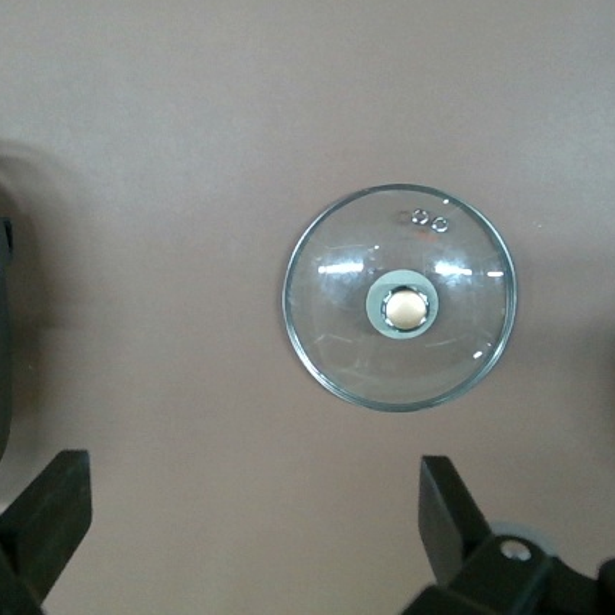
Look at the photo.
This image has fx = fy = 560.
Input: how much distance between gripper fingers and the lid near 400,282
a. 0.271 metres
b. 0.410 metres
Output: b
